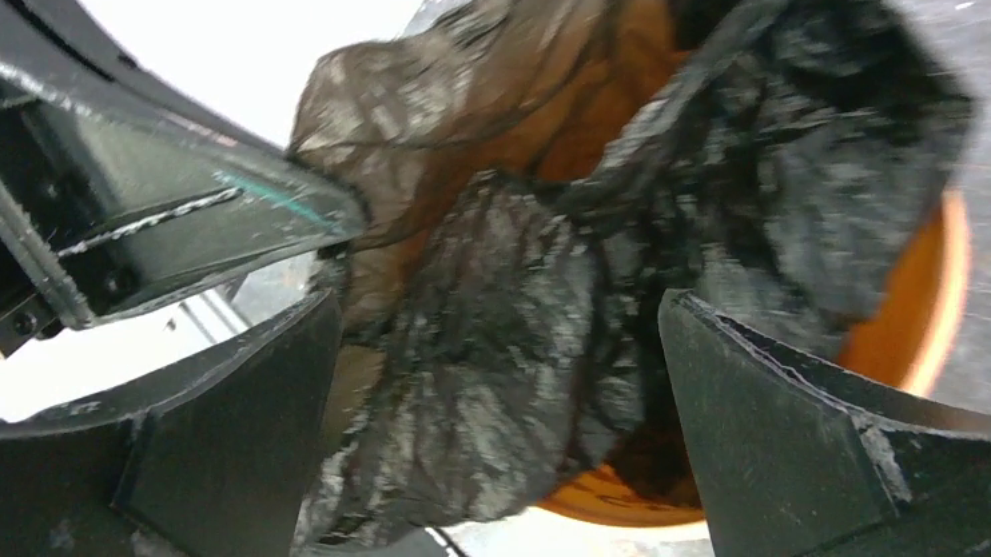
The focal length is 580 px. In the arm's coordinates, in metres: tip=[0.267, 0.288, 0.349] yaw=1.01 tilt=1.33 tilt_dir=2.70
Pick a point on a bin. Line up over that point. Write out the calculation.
Bin: at (936, 290)
Going straight down, the gripper lands at: (580, 349)
Offset right in the image ≈ 0.113 m
Offset up in the image ≈ 0.016 m
Image right, in the arm's axes = (cos(yaw), sin(yaw)) = (cos(1.01), sin(1.01)) = (0.532, 0.847)
Image up, in the arm's axes = (-sin(yaw), cos(yaw)) = (-0.847, 0.532)
Move = offset right * image right + offset up * image up = 0.113 * (0.532, 0.847) + 0.016 * (-0.847, 0.532) = (0.047, 0.104) m
New position = tip + move = (0.267, 0.288) + (0.047, 0.104) = (0.314, 0.392) m
Length of the move = sqrt(0.047^2 + 0.104^2) = 0.114 m
Lined up to begin with (within 0.02 m)? 0.114 >= 0.02, so no
